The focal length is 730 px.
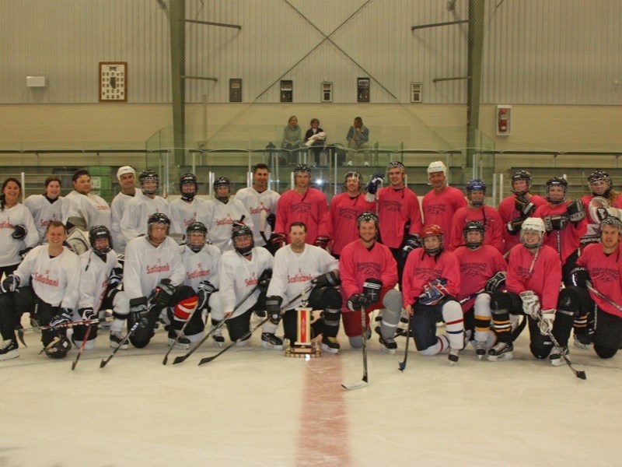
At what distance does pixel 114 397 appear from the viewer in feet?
14.2

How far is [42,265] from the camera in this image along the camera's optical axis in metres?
5.57

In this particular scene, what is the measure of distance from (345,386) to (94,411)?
1.49 m

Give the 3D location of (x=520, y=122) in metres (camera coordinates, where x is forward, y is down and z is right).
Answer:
(15.40, -2.34, 4.43)

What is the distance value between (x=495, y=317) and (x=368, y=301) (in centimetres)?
93

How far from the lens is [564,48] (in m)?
15.4

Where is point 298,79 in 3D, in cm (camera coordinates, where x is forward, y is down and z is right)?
(1538, -326, -27)

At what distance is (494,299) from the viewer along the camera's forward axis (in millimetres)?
5324

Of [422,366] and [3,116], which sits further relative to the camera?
[3,116]

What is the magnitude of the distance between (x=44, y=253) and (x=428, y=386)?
3.07 metres

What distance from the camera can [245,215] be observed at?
6891mm

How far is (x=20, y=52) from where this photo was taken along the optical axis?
15.6 meters

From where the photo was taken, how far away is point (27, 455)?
133 inches

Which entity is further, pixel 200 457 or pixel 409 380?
pixel 409 380

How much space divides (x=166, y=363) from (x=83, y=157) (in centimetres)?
813

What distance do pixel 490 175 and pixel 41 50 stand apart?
10.3 m

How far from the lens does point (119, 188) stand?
371 inches

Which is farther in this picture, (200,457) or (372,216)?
(372,216)

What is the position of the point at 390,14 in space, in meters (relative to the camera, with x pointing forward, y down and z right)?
(15.28, -4.59, 1.67)

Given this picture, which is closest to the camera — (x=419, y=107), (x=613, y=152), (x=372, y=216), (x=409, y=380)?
(x=409, y=380)

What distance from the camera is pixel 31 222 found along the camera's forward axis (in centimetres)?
655

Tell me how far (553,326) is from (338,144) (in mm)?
5361

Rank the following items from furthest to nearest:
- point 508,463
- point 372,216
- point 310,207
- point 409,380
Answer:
point 310,207 → point 372,216 → point 409,380 → point 508,463
